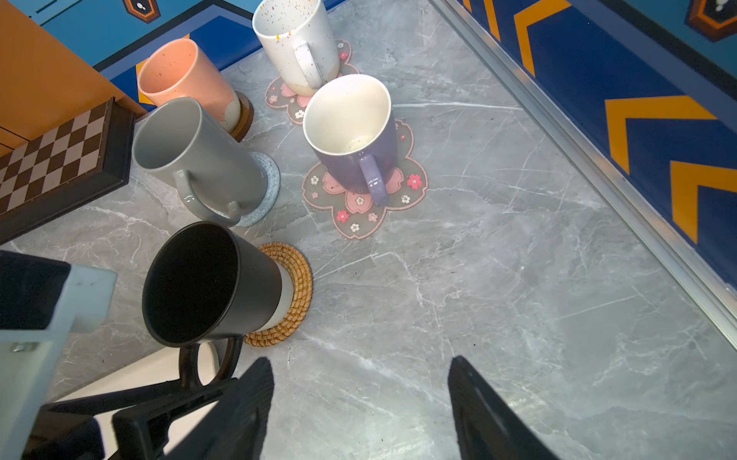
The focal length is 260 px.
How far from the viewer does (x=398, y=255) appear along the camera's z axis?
0.28 meters

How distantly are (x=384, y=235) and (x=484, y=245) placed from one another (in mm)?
102

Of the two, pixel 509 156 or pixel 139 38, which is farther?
pixel 139 38

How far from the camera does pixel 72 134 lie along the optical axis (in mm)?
452

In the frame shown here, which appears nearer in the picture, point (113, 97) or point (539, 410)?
point (539, 410)

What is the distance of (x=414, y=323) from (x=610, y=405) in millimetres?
153

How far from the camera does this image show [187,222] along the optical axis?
1.200 feet

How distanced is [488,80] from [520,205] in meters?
0.16

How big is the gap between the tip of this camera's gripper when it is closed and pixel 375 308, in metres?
0.17

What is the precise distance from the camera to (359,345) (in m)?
0.26

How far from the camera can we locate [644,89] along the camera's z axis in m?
0.24

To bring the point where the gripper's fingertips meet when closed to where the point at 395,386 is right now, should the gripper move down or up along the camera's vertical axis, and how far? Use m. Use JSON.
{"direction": "down", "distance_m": 0.090}

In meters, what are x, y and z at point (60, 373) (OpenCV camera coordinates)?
(-0.385, 0.183, 0.332)

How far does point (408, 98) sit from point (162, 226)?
387mm

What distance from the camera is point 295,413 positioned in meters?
0.25

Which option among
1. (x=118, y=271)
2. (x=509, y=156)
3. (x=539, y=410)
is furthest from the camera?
(x=118, y=271)

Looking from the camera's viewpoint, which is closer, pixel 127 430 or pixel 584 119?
pixel 127 430

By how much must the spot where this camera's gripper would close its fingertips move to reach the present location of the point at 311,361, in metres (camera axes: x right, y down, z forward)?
(-0.048, 0.081, 0.167)

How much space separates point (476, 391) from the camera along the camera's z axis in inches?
2.92

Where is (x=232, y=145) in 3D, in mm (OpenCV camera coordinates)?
(-140, -79, 287)

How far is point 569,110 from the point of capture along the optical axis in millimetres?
327

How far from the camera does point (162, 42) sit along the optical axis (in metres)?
0.44

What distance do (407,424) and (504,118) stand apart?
31.3 centimetres

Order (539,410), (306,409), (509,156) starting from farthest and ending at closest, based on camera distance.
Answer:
(509,156) → (306,409) → (539,410)

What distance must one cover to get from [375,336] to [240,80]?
0.45 metres

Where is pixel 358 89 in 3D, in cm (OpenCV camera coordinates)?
(-0.1, -12.8, 26.6)

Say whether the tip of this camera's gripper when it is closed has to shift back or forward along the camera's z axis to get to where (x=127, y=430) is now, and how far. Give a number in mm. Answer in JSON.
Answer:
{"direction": "forward", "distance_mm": 27}
